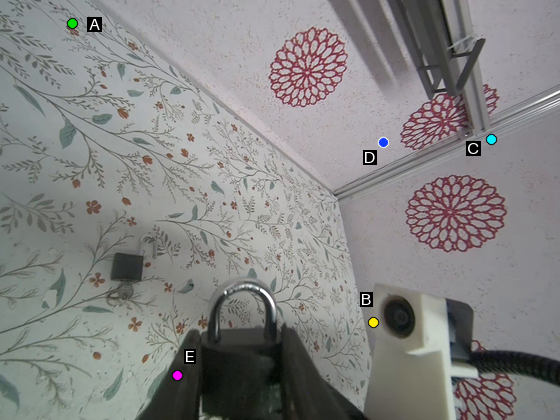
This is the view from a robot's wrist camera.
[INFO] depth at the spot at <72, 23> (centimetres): 30
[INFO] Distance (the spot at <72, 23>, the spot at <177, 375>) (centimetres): 47
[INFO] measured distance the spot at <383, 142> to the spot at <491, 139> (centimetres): 25
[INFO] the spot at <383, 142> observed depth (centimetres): 76
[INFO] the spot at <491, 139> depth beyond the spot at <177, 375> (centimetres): 64
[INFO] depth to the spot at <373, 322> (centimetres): 16
